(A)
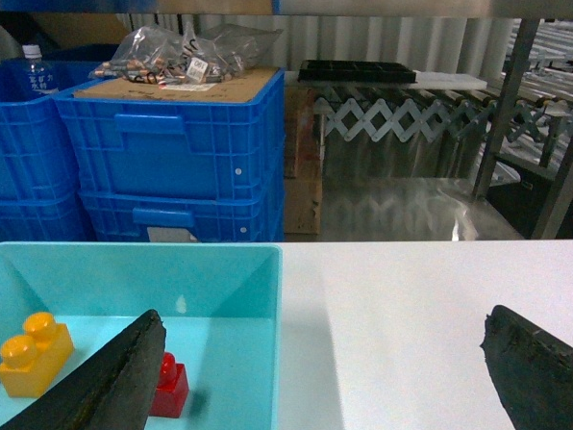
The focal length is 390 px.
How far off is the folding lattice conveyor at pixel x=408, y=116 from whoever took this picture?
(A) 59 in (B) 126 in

(A)

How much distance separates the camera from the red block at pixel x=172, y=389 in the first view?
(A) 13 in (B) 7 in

(A)

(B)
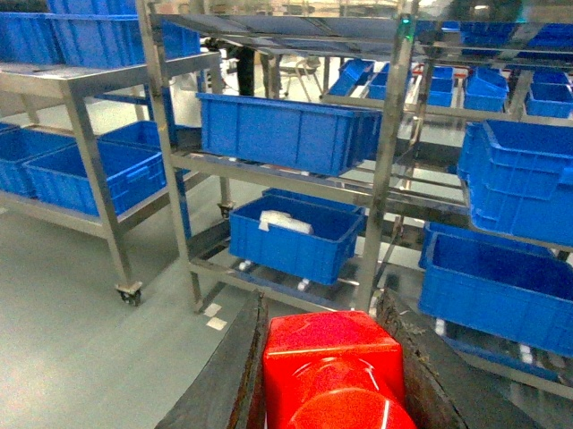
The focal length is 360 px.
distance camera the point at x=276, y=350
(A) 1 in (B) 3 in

(B)

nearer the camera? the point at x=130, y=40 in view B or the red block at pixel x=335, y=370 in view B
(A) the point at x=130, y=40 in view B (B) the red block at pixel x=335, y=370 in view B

(B)

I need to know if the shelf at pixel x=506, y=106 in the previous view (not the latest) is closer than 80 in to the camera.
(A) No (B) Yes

(B)

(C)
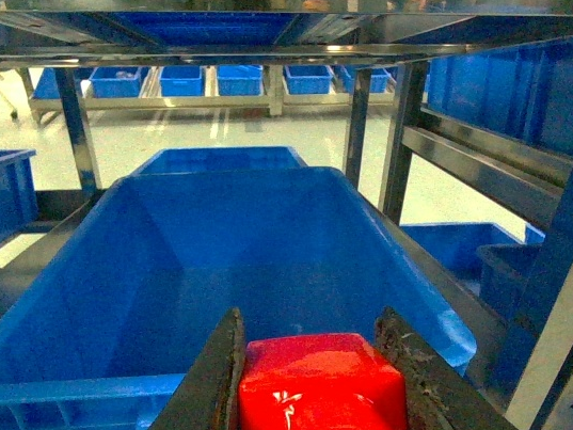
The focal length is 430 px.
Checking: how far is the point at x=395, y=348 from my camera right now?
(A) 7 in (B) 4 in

(B)

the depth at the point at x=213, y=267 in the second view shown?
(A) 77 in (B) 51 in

(B)

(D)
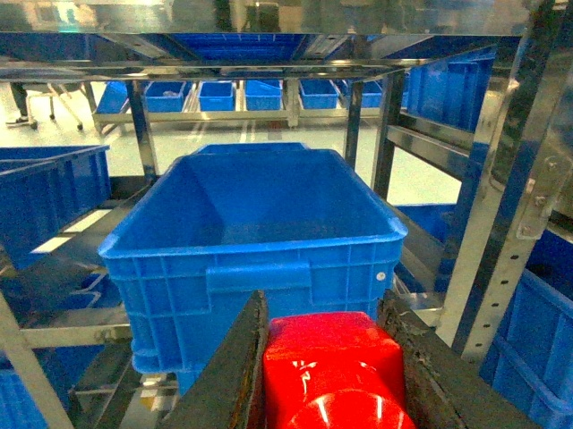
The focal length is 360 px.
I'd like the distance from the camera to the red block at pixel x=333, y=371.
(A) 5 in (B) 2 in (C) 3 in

(C)

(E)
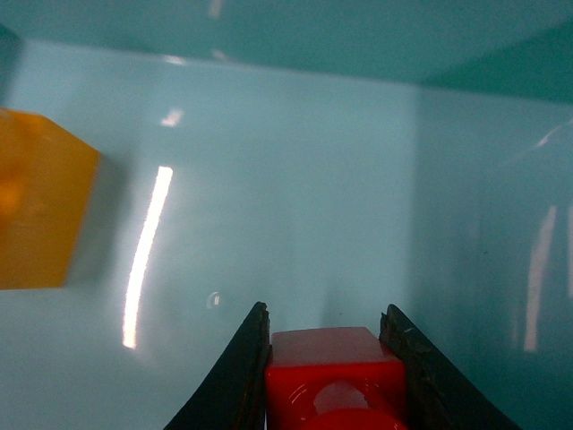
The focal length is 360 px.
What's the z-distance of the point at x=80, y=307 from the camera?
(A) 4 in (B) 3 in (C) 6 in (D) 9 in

(C)

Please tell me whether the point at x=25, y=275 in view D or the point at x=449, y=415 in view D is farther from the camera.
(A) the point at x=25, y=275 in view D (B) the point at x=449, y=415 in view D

(A)

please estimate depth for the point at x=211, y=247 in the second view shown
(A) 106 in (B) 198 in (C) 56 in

(C)

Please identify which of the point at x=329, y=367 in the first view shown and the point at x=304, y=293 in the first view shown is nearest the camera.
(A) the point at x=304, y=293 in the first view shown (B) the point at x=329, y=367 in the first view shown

(B)

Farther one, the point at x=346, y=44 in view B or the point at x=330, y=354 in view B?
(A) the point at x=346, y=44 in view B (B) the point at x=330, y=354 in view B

(A)

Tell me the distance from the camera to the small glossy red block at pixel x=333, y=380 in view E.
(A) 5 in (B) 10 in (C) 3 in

(C)

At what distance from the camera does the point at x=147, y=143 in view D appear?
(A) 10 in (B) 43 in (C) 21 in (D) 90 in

(B)

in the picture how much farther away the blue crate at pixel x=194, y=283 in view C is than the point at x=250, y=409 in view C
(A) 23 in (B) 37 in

(A)

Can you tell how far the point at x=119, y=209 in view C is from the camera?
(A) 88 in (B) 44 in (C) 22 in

(C)

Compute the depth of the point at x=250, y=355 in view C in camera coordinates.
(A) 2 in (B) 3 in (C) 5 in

(B)

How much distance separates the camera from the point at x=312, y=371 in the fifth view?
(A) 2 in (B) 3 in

(B)

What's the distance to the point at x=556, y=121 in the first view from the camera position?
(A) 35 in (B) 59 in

(B)

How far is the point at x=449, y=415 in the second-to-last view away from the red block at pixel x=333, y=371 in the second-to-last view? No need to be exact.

1 in.

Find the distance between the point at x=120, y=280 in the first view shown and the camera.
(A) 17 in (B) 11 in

(A)

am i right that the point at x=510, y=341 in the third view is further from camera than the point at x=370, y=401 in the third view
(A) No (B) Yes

(B)

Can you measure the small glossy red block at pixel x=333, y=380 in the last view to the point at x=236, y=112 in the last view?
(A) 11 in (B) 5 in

(B)

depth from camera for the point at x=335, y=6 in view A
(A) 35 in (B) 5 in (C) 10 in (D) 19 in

(A)

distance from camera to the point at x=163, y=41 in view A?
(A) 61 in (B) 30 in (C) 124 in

(B)

